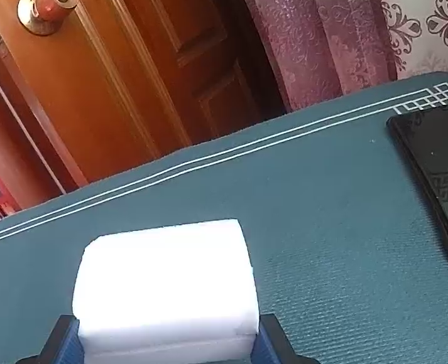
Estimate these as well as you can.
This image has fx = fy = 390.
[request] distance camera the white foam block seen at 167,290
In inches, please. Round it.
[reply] Approx. 4 inches.
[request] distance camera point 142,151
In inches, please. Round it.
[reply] Approx. 24 inches.
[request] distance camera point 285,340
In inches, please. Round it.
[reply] Approx. 4 inches.
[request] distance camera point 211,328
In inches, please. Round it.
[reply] Approx. 4 inches.
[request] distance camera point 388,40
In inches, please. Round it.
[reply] Approx. 16 inches.
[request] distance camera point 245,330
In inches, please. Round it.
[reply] Approx. 4 inches.
